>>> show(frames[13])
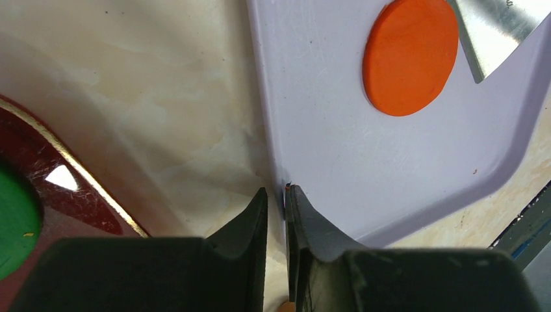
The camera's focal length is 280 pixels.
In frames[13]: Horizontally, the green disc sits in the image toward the left.
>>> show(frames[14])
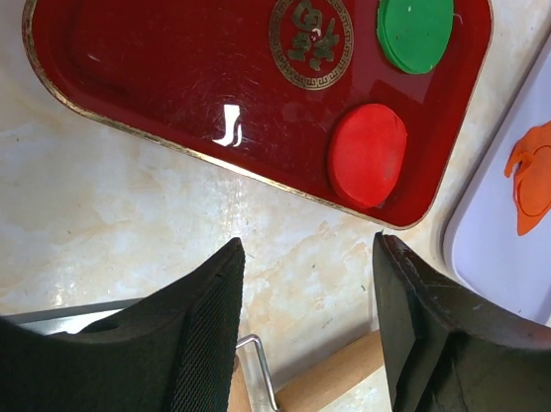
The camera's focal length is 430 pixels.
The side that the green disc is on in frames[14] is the right.
